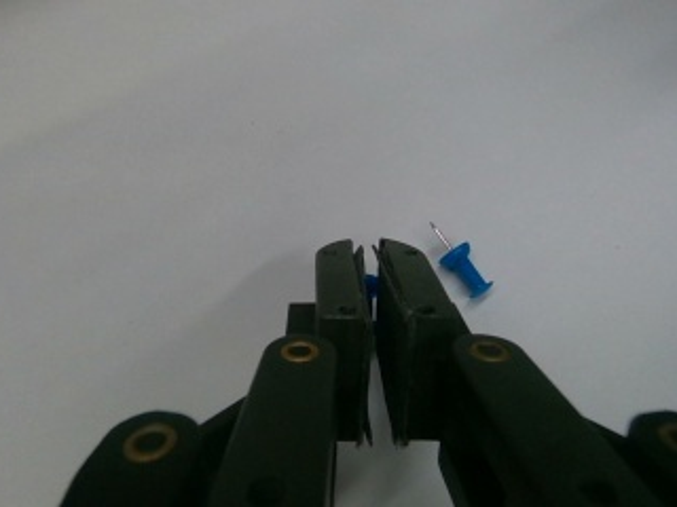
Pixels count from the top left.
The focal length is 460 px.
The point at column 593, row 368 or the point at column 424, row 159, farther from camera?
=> The point at column 424, row 159
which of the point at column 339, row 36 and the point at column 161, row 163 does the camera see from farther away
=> The point at column 339, row 36
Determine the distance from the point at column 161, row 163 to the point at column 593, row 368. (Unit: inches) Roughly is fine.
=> 5 inches
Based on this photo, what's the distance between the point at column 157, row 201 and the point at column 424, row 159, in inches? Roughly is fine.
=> 3 inches
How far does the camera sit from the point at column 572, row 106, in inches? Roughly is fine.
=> 6 inches
